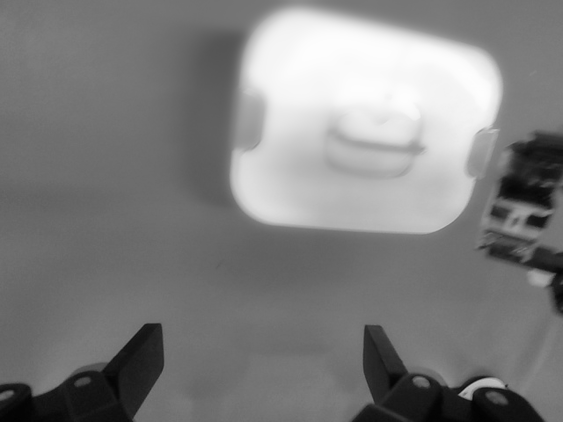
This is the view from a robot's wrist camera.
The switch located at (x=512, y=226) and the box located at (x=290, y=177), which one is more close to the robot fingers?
switch
